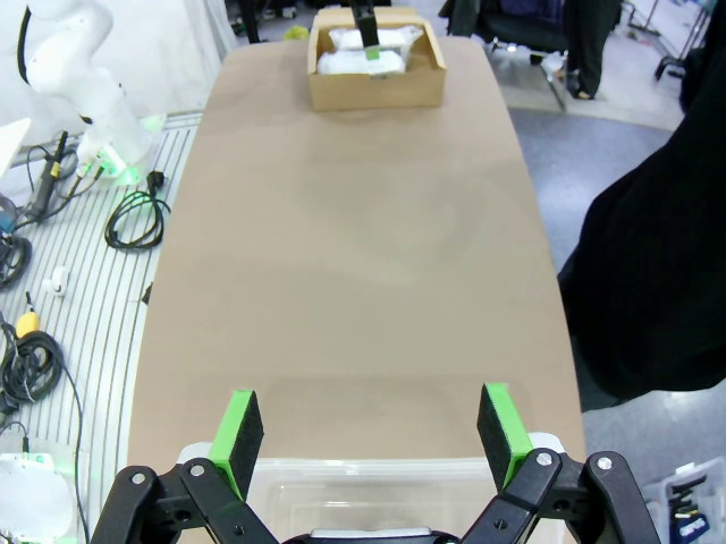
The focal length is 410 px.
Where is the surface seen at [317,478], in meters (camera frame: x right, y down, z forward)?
(-0.050, 0.215, 0.413)

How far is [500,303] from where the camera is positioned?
543 millimetres

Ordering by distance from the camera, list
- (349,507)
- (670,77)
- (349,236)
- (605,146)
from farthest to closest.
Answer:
1. (670,77)
2. (605,146)
3. (349,236)
4. (349,507)

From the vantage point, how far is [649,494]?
1.082 m

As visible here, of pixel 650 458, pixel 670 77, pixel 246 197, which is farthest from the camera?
pixel 670 77

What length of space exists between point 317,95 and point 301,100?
65 millimetres

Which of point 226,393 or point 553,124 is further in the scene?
point 553,124

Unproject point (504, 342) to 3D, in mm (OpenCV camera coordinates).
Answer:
(185, 81, 518)

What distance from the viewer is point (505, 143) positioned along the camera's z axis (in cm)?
68.1

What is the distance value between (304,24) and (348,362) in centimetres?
267.2

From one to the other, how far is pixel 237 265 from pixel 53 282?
18.68 inches

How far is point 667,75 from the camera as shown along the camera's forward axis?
2.386 meters

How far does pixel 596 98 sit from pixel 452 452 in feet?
8.331

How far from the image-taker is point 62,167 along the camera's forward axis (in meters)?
0.895

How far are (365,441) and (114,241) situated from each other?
0.662 m

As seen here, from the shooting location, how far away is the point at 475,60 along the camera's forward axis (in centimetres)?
80.5

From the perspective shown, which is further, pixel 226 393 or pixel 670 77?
pixel 670 77

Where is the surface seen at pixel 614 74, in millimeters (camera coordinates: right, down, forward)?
(1783, -1467, 2294)

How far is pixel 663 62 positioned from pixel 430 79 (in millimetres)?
2966

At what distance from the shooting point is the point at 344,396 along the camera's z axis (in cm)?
49.4

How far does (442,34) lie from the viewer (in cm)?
226.2

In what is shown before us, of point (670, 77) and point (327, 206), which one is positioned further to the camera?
point (670, 77)

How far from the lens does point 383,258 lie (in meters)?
0.580
